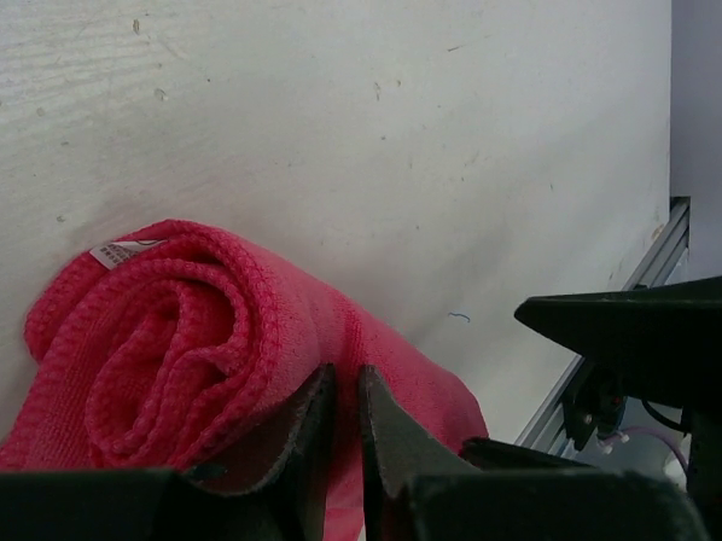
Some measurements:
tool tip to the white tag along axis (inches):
0.7
